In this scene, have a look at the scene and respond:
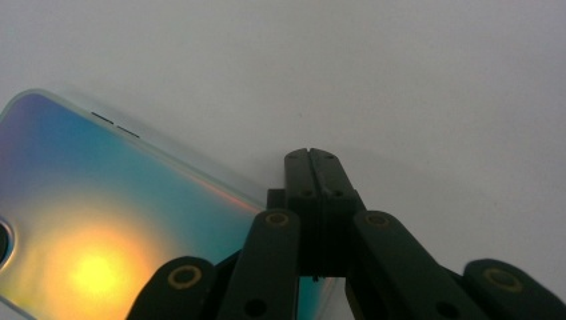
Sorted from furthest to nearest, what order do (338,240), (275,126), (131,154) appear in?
(275,126)
(131,154)
(338,240)

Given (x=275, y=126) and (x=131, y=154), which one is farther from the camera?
(x=275, y=126)

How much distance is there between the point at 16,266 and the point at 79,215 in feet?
0.080

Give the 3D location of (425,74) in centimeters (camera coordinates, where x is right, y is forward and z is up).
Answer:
(5.8, 11.8, 3.5)

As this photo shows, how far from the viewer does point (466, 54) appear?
0.119 meters

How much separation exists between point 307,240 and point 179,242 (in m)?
0.043

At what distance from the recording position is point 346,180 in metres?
0.082

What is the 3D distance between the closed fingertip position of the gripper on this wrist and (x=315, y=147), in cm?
1.3

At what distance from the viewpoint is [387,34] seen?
122 millimetres

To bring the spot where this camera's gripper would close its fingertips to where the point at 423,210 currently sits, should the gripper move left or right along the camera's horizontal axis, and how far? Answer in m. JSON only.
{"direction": "right", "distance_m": 0.045}

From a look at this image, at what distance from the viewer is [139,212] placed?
93 mm

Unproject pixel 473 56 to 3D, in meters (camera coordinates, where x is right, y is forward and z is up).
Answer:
(0.078, 0.118, 0.042)

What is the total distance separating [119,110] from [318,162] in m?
0.090

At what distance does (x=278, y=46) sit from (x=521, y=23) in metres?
0.101

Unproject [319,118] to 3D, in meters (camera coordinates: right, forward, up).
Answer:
(0.015, 0.118, 0.017)

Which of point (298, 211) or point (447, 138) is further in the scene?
point (447, 138)

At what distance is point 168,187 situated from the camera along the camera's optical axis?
94 millimetres

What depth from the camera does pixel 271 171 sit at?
11.5 cm

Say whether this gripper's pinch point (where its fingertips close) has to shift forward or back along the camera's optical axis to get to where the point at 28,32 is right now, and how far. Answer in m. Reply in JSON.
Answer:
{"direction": "forward", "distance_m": 0.019}

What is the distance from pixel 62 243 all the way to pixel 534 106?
17.8 cm

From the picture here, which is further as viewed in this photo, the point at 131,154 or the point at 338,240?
the point at 131,154

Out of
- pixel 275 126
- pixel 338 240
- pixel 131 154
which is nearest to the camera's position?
pixel 338 240

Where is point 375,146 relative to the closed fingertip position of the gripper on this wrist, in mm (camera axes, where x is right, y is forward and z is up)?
(28, 2, 12)

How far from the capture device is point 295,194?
0.250 feet

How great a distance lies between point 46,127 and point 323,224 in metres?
0.096

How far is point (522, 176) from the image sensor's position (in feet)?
0.360

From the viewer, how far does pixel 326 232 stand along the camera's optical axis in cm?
7.5
